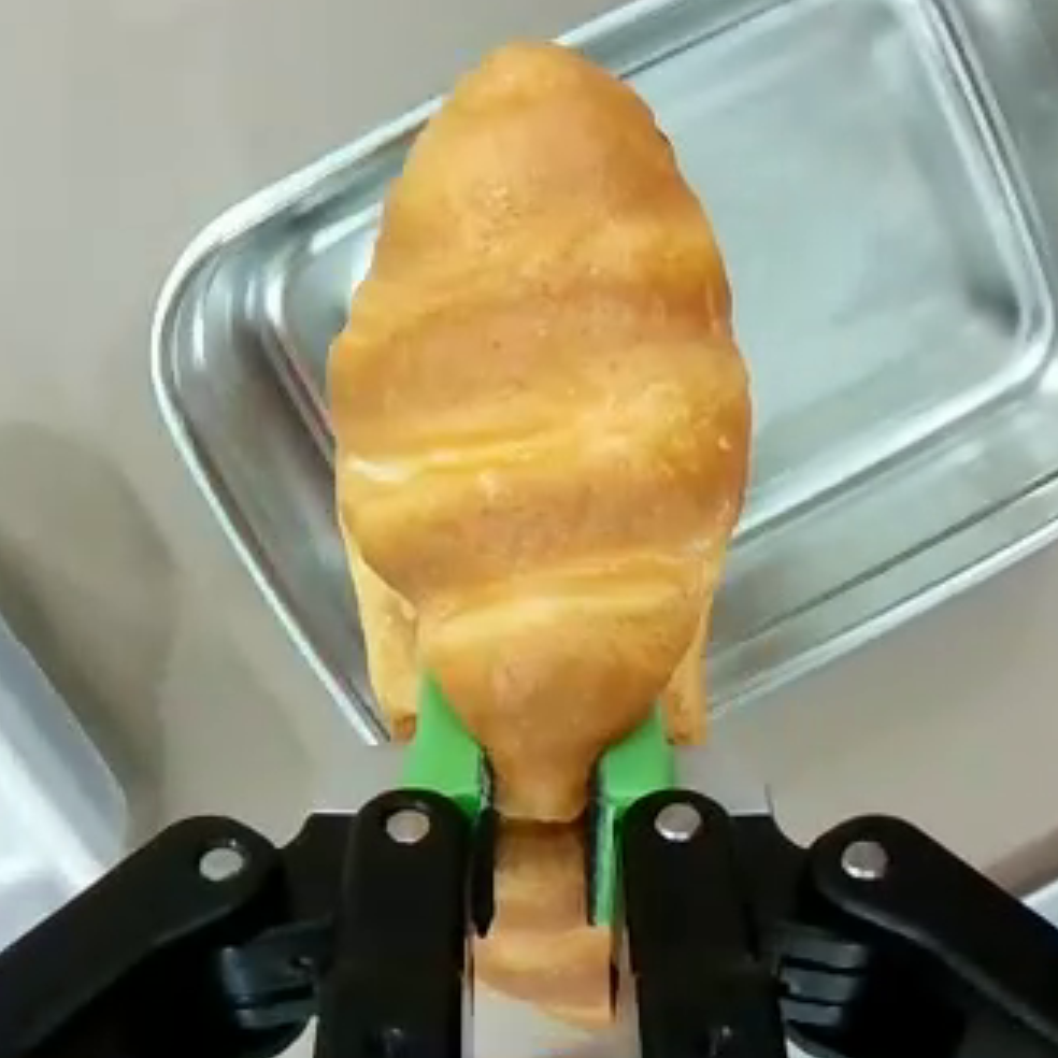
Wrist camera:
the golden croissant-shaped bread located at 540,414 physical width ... 0.041 m
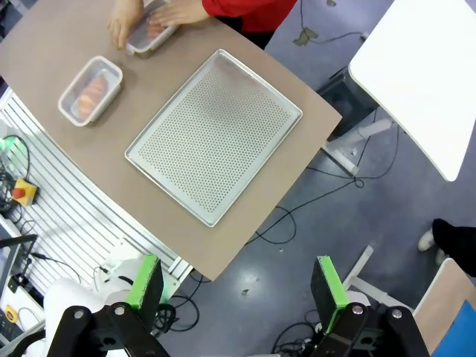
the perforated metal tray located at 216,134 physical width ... 0.409 m
